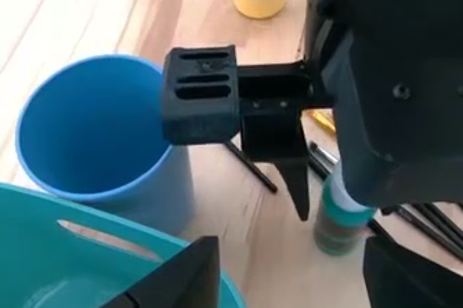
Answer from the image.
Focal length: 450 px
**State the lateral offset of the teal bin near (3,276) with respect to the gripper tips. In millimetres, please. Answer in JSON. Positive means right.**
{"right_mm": -168}

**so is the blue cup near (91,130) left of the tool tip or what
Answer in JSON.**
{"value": true}

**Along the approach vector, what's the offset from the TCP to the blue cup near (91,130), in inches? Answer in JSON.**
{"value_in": 7.1}

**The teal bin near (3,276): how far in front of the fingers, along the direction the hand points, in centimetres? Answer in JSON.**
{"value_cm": 14.5}

